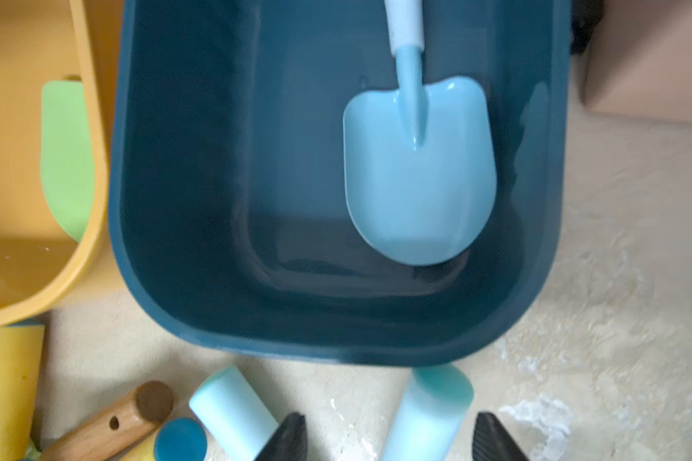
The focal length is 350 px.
The dark blue storage box at pixel (255, 34) and the wooden handle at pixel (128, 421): which one is closer to the gripper's fingertips?
the wooden handle
is the dark blue storage box at pixel (255, 34) down or up from the light blue shovel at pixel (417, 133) in the frame
up
The wooden handle is the target. Which way does the light blue shovel have to move in the image to reach it, right or left?
left
